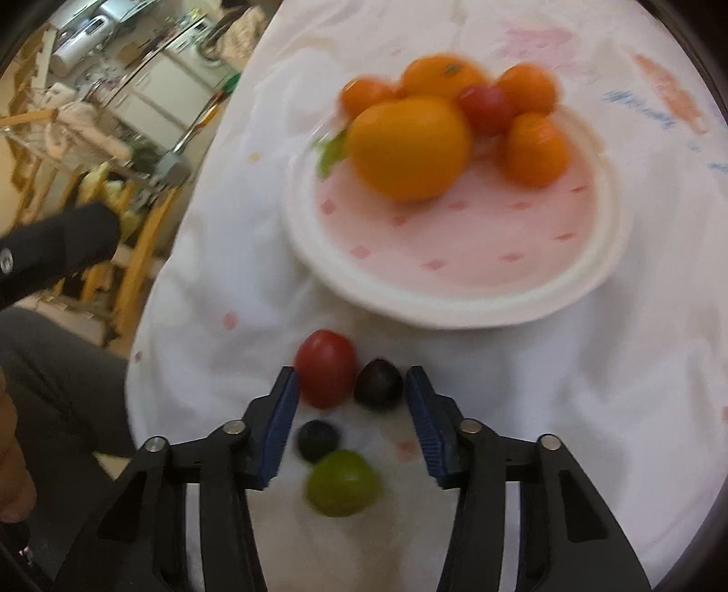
Measure pixel (463,186) to pixel (379,379), straight line. Measure in centimeters.
=> 11.7 cm
How far is pixel (508,478) from where the picture was taken? Measure in centimeters.
=> 6.2 cm
Say which is nearer to the lens: pixel (379,379) or pixel (185,466).
=> Pixel (185,466)
In this picture, how far from the camera is pixel (473,454)? Measure in centimeters.
=> 6.5 cm
Estimate the true distance between pixel (473,454) and pixel (432,114). Measure in centimeters.
=> 13.7 cm
Please verify whether the lens is less than 20 cm from pixel (432,114). Answer yes or no.
=> Yes
What's the distance from my viewpoint to pixel (463,186)? Measure in centimeters.
=> 14.5 cm
